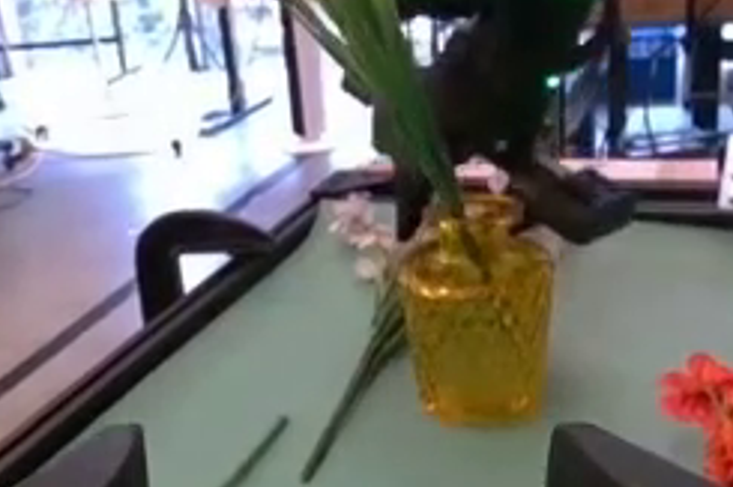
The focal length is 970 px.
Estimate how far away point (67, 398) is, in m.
0.501
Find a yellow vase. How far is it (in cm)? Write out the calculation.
Pixel: (477, 309)
Edges: (477, 198), (477, 425)
Size in pixels = 425 - 198 = 227 px
Actual size ≈ 10.8 cm
Distance = focal length * actual size / size in pixels = 970 * 10.8 / 227 = 46.1 cm
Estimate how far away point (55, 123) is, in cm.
495.1
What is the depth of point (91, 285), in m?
3.043
